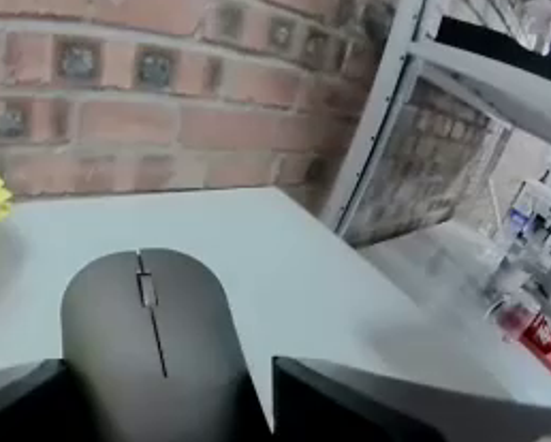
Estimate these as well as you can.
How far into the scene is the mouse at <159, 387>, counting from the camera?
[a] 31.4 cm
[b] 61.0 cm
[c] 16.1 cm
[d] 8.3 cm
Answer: d
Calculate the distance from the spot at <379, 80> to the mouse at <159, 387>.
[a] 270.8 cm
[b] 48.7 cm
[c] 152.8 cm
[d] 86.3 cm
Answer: b
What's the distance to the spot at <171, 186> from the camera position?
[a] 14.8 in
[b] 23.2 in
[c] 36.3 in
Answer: a
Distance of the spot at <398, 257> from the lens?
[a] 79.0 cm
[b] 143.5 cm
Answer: a
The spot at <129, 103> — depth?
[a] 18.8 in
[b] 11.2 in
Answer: b
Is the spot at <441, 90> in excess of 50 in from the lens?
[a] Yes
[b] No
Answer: b
